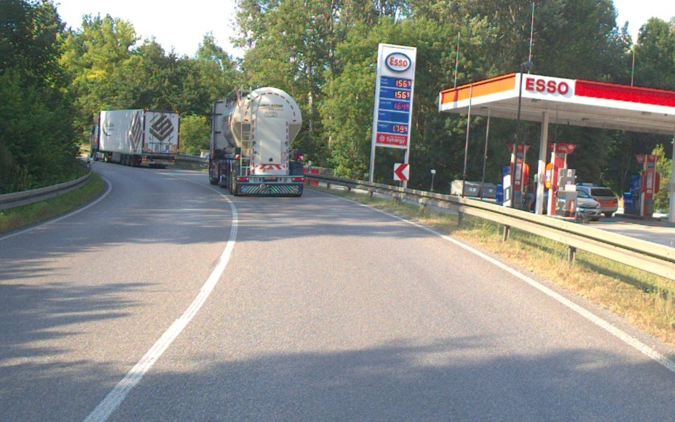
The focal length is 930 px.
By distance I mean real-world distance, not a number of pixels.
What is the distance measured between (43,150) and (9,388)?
82.9ft

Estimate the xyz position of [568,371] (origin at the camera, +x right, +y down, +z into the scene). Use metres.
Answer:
(1.69, 1.13, 6.82)

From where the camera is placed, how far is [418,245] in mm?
16641

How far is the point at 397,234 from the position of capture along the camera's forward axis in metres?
19.0

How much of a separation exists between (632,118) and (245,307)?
122ft

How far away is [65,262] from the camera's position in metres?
13.6

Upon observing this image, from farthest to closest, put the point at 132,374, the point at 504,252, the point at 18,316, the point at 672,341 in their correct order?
1. the point at 504,252
2. the point at 18,316
3. the point at 672,341
4. the point at 132,374

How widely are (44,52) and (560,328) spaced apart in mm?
31174

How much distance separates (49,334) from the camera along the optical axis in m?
8.27

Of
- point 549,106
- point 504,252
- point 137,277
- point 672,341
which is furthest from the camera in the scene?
point 549,106

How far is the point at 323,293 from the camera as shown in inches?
422

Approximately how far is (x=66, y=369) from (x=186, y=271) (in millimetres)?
5648

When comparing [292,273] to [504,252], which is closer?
[292,273]

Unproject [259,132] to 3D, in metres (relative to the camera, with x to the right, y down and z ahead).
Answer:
(-2.77, -2.64, 33.21)

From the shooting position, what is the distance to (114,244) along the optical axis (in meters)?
16.4

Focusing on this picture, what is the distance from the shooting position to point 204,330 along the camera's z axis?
337 inches

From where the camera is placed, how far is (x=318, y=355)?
292 inches

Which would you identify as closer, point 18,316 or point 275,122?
point 18,316

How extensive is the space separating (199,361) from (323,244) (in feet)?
31.4

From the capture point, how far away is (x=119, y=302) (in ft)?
32.5

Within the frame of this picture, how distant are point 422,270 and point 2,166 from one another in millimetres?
18721

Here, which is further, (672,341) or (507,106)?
(507,106)

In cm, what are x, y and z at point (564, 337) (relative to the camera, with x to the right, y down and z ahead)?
(200, 106, 817)
